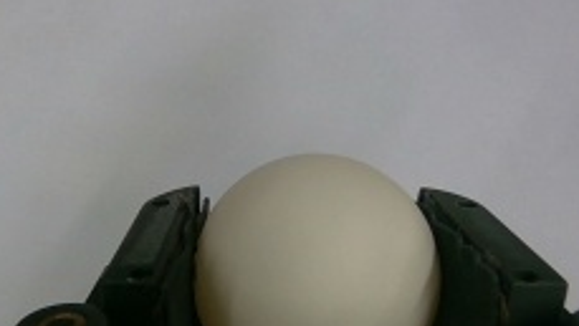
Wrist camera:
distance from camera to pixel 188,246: 0.090 meters
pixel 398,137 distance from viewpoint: 0.248 meters
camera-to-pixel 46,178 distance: 0.237 meters
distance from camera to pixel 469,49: 0.265 meters
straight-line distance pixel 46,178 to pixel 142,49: 0.075 meters
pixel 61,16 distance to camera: 0.268 meters
